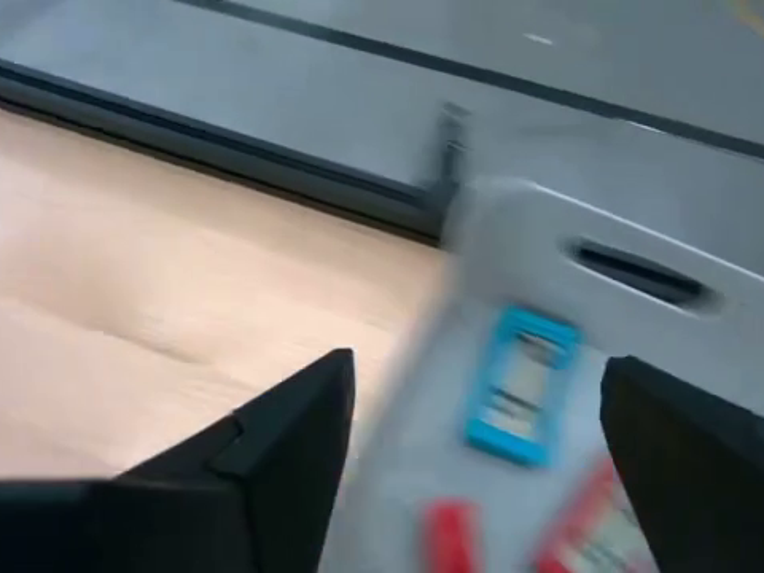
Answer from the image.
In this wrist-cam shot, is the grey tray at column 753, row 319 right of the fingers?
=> yes
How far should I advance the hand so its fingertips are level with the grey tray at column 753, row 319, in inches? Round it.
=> 3
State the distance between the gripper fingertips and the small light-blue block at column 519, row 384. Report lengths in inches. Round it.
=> 5
